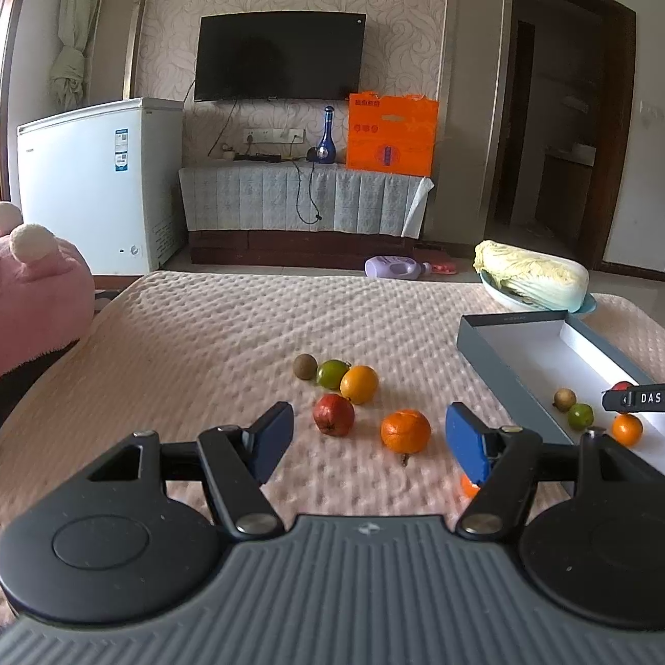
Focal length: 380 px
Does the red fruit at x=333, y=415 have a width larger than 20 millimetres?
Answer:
yes
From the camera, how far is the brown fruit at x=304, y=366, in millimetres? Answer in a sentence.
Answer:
In camera coordinates, the brown fruit at x=304, y=366 has a depth of 367 millimetres.
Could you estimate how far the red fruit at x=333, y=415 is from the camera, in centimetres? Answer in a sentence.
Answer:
Relative to the camera, the red fruit at x=333, y=415 sits at a depth of 30 centimetres.
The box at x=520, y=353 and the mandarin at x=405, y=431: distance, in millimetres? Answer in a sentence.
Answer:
As the crow flies, the box at x=520, y=353 to the mandarin at x=405, y=431 is 227 millimetres.
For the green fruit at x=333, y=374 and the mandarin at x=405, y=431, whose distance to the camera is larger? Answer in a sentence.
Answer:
When the green fruit at x=333, y=374 and the mandarin at x=405, y=431 are compared by camera distance, the farther is the green fruit.
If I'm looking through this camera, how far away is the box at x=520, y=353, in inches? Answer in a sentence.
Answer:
In this image, the depth of the box at x=520, y=353 is roughly 17 inches.
